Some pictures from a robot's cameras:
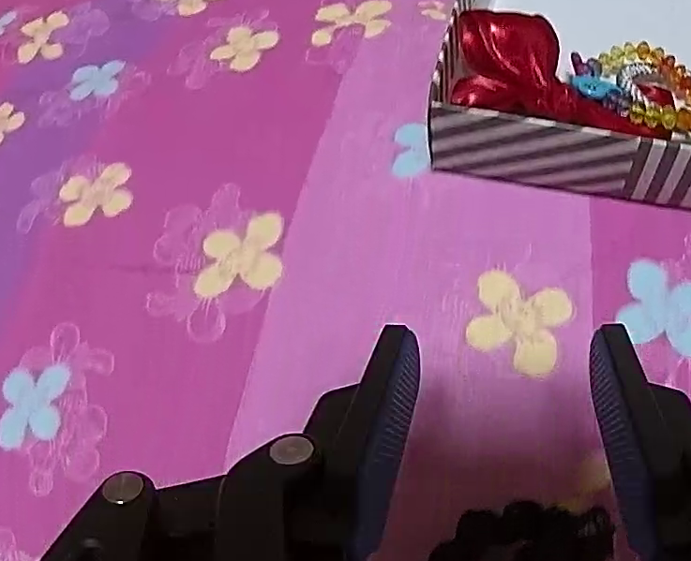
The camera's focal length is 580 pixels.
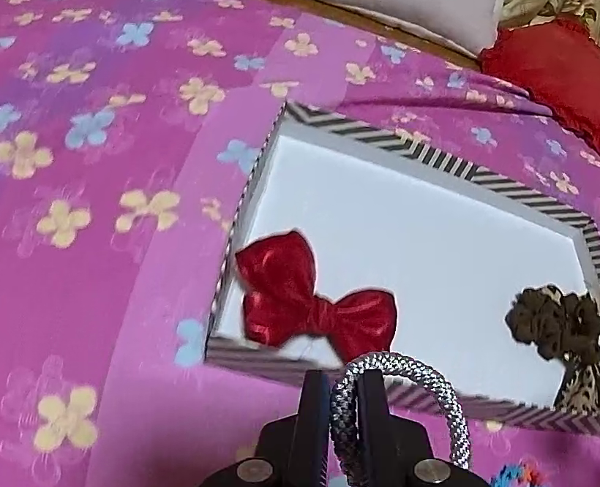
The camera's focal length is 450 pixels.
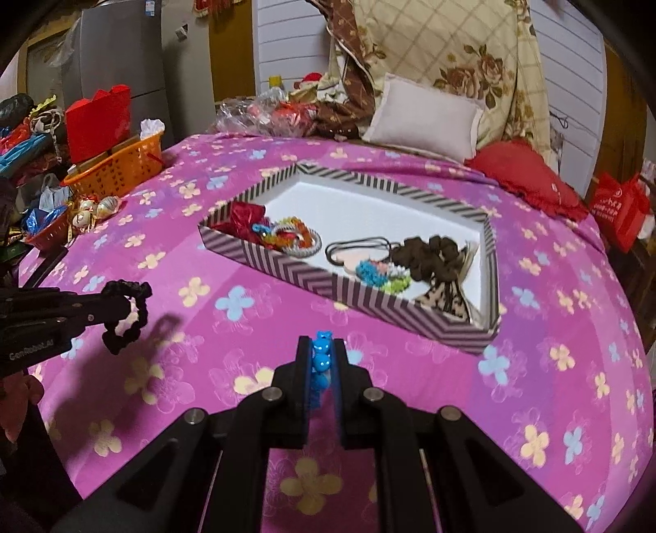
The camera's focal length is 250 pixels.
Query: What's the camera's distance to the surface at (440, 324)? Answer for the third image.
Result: around 18.0cm
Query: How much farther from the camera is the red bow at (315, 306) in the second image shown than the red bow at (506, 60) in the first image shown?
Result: 3.5cm
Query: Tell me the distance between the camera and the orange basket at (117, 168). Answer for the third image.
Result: around 43.6cm
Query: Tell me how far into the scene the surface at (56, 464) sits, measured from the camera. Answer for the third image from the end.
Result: around 18.9cm
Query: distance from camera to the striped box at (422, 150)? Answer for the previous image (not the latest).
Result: around 37.5cm
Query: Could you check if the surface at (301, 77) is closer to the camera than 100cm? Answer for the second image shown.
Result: yes
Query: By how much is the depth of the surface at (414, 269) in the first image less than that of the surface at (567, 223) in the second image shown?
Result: 19.2cm
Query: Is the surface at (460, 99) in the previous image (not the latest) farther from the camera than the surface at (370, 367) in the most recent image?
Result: yes
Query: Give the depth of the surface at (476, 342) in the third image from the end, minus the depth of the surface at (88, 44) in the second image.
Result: -23.0cm
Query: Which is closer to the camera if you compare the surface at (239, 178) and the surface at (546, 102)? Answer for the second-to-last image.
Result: the surface at (239, 178)
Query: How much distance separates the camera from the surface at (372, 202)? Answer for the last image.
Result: around 36.6cm
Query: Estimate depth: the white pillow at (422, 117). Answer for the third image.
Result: around 69.1cm
